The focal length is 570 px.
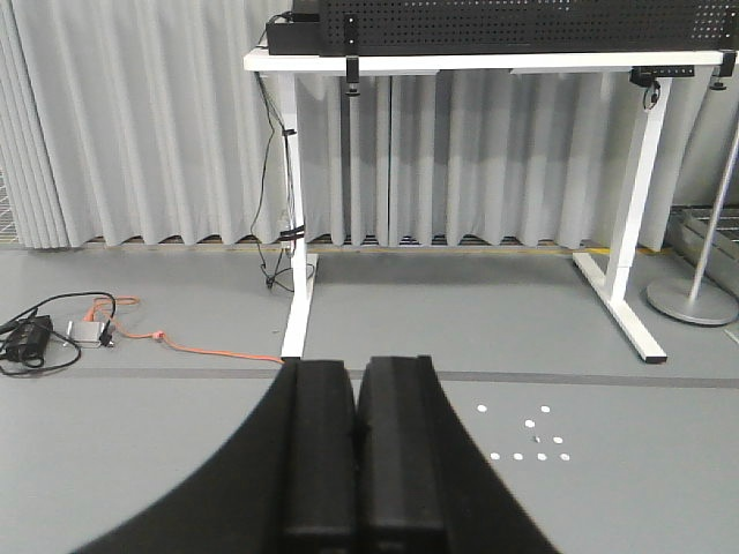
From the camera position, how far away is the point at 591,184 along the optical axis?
2.207m

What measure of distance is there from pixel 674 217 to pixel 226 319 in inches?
68.87

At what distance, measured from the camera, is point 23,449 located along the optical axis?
4.478 feet

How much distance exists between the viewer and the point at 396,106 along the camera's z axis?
2.059 meters

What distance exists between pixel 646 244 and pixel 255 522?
2.495 metres

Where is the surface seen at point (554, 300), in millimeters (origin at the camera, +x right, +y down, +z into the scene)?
(684, 165, 1964)

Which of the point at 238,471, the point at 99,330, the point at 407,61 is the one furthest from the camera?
the point at 99,330

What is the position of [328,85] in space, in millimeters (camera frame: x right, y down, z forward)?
(-97, -600, 2053)

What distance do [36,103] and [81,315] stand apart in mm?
822

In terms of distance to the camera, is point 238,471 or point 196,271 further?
point 196,271

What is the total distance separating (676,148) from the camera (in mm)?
2094

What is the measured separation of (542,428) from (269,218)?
133.5cm

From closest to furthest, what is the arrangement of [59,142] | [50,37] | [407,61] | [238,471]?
1. [238,471]
2. [407,61]
3. [50,37]
4. [59,142]

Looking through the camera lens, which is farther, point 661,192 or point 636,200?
point 661,192

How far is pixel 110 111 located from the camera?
2160mm

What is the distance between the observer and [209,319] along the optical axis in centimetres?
185.6

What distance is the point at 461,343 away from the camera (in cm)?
174.0

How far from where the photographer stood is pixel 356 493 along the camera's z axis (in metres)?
0.090

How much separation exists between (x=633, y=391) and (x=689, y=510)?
1.271ft

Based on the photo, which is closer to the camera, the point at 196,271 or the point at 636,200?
the point at 636,200

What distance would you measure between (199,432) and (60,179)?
4.286 ft

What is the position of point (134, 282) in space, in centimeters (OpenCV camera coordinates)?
(-80.8, 10.9, 209.6)

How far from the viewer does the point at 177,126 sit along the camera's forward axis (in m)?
2.145
